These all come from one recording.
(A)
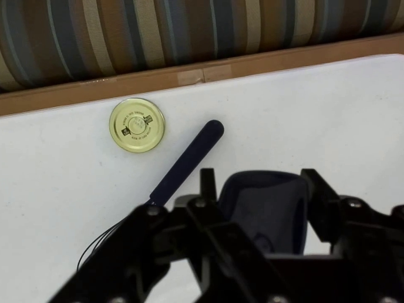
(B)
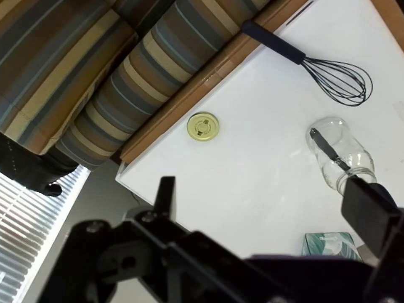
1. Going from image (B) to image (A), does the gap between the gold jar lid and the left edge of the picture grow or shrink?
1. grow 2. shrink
2.
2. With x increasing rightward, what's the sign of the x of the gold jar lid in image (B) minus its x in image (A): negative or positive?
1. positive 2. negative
1.
